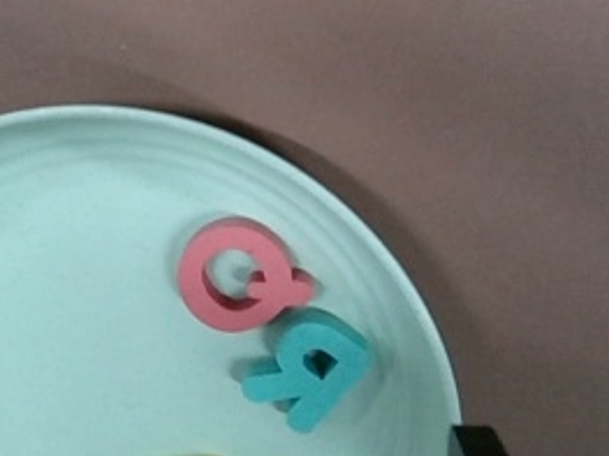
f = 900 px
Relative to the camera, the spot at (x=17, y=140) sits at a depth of 24.2 cm.
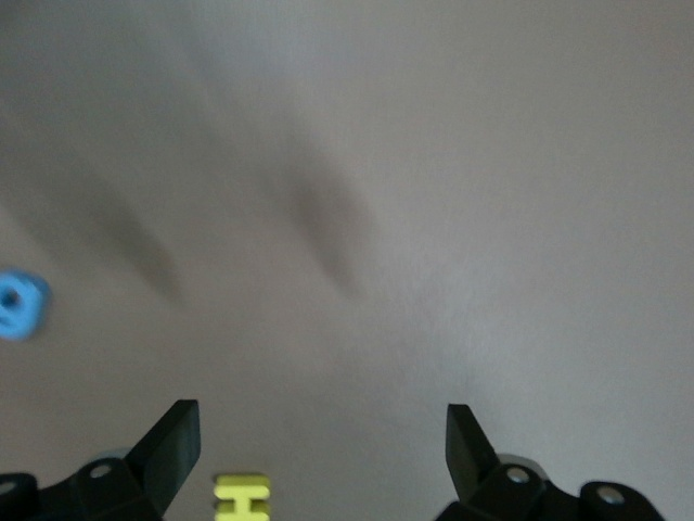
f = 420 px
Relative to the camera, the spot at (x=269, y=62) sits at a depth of 19.3 cm.
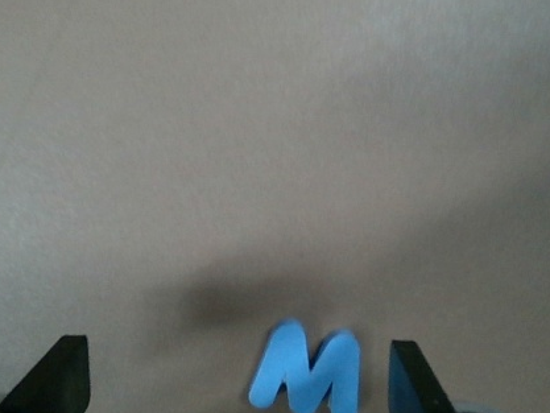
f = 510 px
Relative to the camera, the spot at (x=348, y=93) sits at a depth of 17.6 cm.
